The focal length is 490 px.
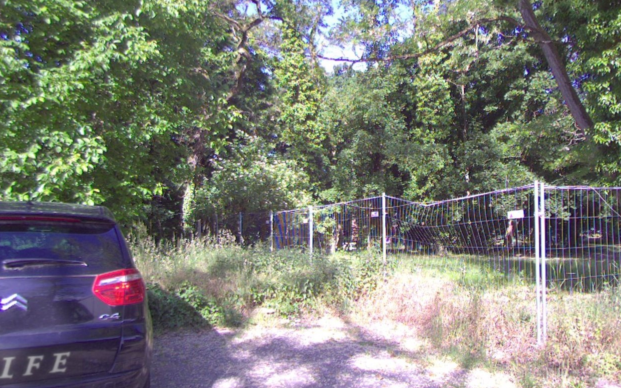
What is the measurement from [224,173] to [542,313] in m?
17.5

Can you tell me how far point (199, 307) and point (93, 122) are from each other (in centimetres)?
777

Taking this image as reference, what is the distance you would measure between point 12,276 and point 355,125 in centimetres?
2397

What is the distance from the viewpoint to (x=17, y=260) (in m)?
3.22

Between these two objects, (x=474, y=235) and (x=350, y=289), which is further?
(x=474, y=235)

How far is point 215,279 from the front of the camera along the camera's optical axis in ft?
26.5

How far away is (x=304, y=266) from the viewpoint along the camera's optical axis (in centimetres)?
863

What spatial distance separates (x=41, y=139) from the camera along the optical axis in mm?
9892

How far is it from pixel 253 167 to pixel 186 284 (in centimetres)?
1460

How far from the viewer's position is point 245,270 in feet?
28.2

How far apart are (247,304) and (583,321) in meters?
4.83

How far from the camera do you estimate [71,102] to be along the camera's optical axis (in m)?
10.8

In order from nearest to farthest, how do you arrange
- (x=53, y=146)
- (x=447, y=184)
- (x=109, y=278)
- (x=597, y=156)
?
(x=109, y=278), (x=597, y=156), (x=53, y=146), (x=447, y=184)

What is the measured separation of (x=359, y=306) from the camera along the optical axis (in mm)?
8160

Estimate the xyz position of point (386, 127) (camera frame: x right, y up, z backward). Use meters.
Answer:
(3.74, 3.17, -24.43)

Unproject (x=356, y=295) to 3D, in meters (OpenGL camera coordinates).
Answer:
(0.82, -1.73, -8.65)

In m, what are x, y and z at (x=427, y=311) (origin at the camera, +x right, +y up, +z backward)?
(1.74, -1.69, -7.18)

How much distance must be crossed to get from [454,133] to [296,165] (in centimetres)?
1200

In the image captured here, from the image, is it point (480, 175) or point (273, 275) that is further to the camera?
point (480, 175)

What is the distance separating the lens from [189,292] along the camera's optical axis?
23.6 ft

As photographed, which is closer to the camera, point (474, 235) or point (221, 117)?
point (221, 117)

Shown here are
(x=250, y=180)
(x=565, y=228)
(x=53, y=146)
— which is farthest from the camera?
(x=565, y=228)

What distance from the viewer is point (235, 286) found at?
7819 mm
